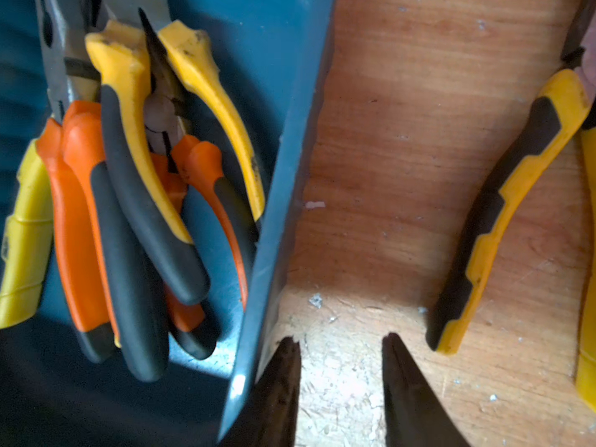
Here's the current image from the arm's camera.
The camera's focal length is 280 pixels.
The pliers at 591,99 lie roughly 5.2 inches from the fingertips.
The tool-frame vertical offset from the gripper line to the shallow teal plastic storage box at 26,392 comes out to 2.4 inches down.
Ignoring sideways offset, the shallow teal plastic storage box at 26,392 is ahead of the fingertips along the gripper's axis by 0.8 inches.
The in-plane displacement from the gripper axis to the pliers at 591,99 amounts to 3.9 inches right and 2.7 inches up.
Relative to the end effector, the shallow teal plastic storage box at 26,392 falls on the left.
